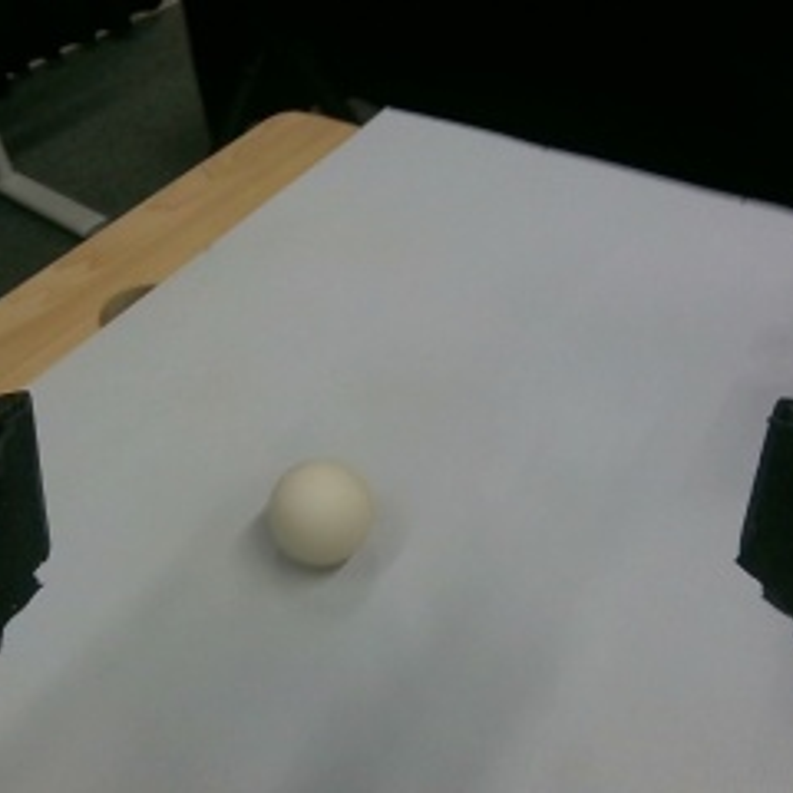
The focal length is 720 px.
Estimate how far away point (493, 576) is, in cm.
27.3
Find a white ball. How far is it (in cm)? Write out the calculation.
Position in the image: (318, 503)
Edges: (320, 460), (320, 566)
Size in pixels = 566 - 460 = 106 px
True size ≈ 3.9 cm
Distance = focal length × true size / size in pixels = 720 × 3.9 / 106 = 26.5 cm
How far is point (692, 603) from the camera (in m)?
0.261
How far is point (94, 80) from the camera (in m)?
2.102
